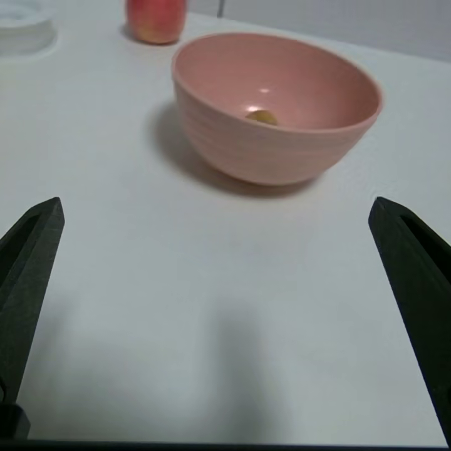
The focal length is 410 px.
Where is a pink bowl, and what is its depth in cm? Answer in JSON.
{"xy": [242, 72], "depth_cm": 35.1}
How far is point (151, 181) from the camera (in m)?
0.309
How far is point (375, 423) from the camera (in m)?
0.198
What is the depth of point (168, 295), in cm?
23.8
